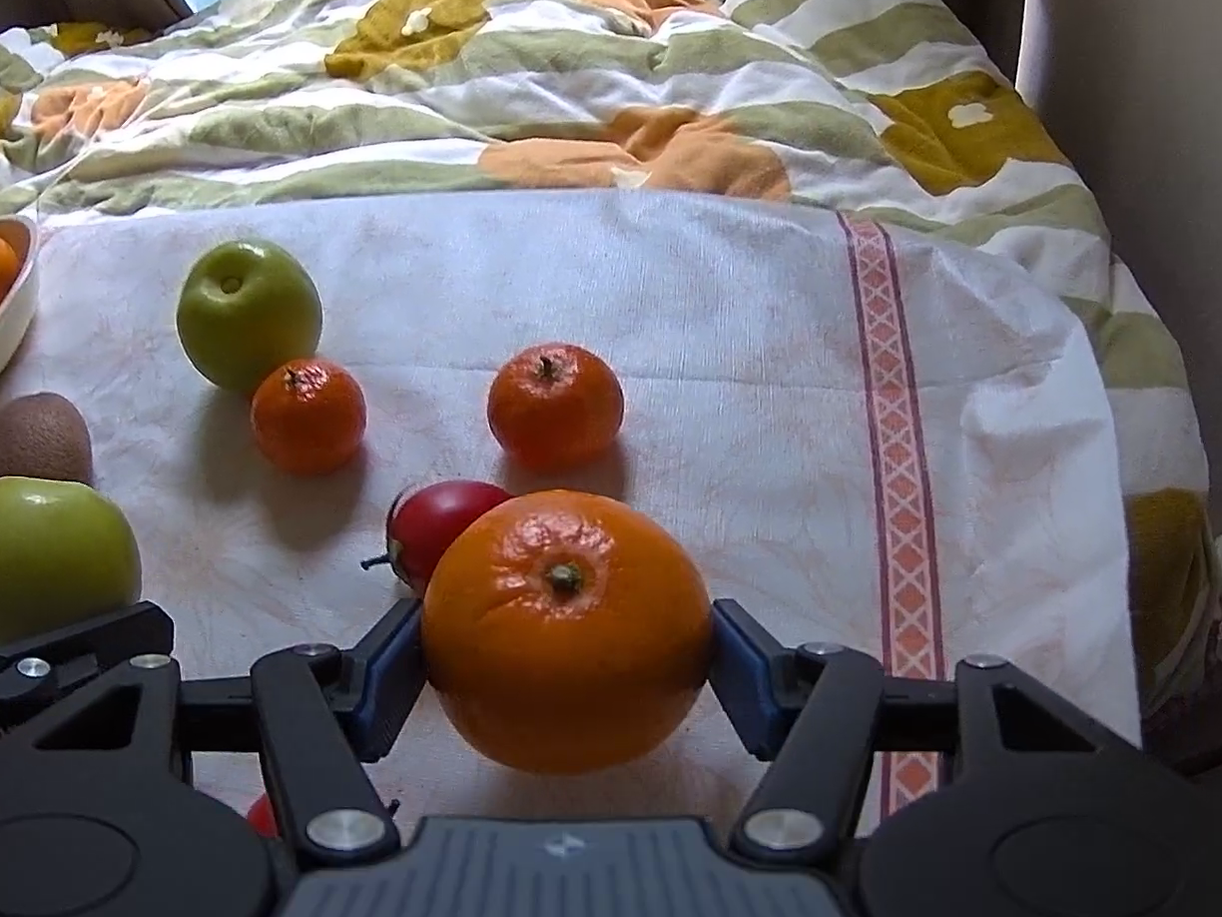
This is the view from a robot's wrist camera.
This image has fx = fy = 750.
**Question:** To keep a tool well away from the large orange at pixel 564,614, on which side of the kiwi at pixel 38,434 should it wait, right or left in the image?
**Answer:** left

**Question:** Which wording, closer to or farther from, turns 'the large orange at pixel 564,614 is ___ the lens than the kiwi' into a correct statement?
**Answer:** closer to

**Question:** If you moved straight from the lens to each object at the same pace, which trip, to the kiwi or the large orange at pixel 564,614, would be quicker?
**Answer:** the large orange

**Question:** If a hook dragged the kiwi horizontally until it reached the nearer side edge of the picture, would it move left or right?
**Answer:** left

